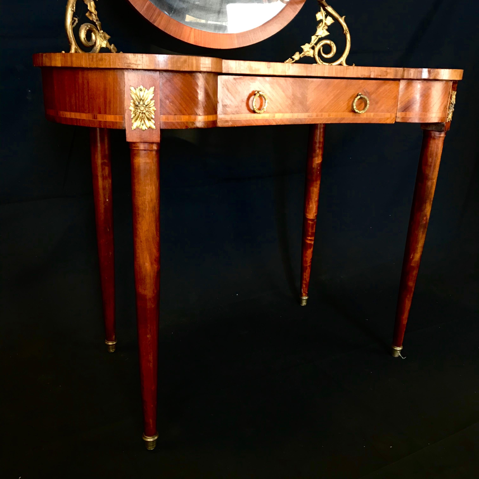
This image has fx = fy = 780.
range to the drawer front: 1.72 m
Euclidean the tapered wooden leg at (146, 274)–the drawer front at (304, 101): 0.52 m
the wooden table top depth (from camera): 1.59 m
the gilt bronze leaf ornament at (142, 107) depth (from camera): 1.48 m
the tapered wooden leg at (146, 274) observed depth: 1.59 m
